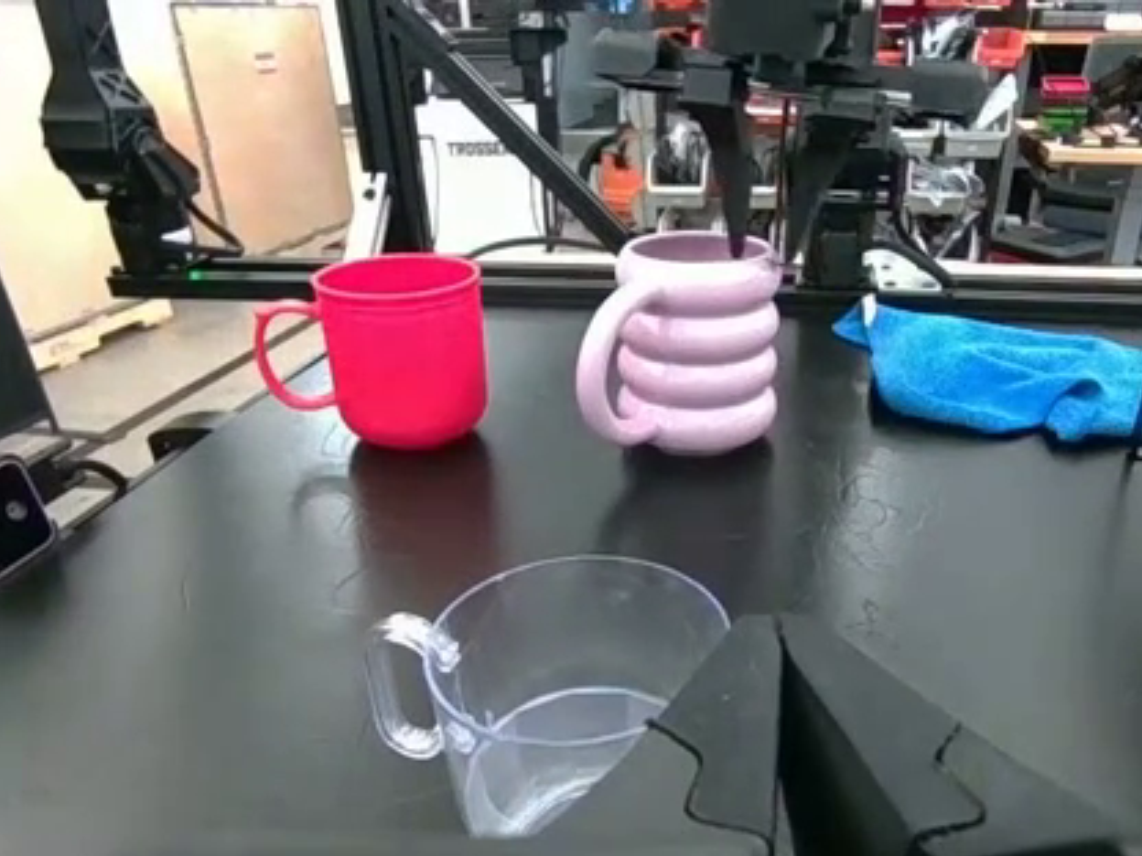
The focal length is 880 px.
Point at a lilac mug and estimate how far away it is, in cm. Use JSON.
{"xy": [690, 314], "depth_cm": 44.2}
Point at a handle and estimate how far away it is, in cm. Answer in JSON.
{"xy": [300, 401], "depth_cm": 49.2}
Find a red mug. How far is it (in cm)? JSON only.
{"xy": [396, 311], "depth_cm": 44.4}
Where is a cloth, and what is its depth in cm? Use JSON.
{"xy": [995, 379], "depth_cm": 53.4}
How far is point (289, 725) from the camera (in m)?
0.298
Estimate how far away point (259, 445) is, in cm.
49.9
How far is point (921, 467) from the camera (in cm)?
47.1
